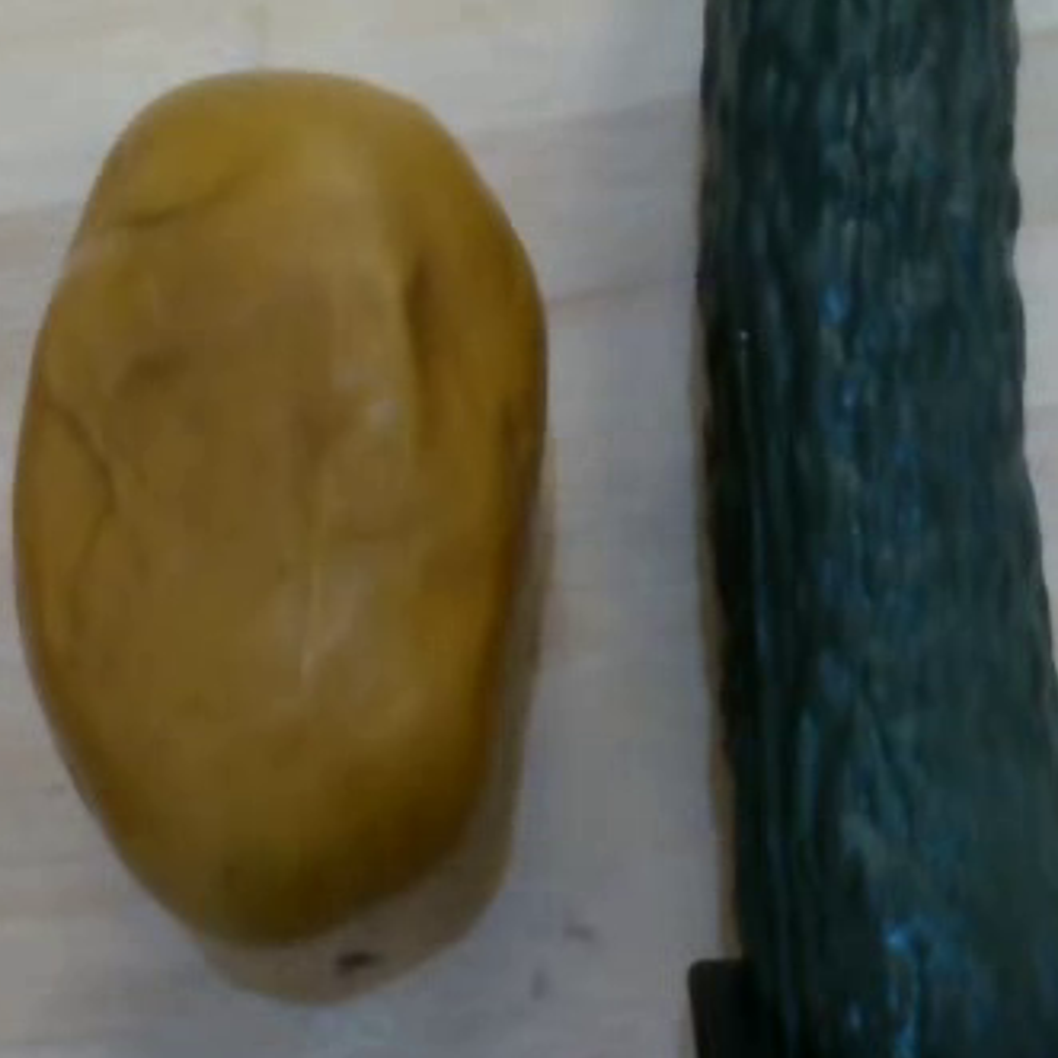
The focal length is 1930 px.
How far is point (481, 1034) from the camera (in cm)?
23.2
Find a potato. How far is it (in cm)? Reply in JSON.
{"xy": [282, 500], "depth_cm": 18.7}
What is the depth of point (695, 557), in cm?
23.5
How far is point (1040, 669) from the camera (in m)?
0.166
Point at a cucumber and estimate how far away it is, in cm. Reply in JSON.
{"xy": [899, 612], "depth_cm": 16.1}
